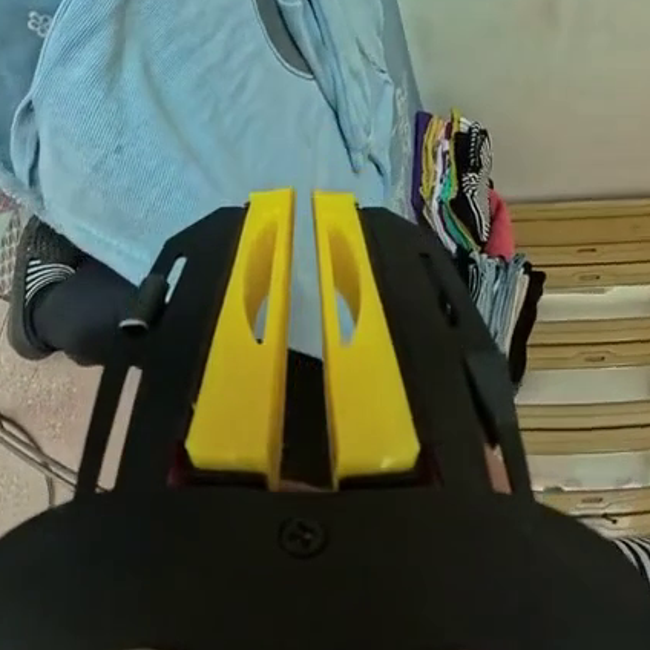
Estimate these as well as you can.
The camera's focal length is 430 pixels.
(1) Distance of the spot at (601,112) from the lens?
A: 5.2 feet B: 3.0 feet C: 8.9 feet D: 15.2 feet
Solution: A
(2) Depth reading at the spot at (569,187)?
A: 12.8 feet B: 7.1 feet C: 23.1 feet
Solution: B
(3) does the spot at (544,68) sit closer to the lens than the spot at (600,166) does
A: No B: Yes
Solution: B
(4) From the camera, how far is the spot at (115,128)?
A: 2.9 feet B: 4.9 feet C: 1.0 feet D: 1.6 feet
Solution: C
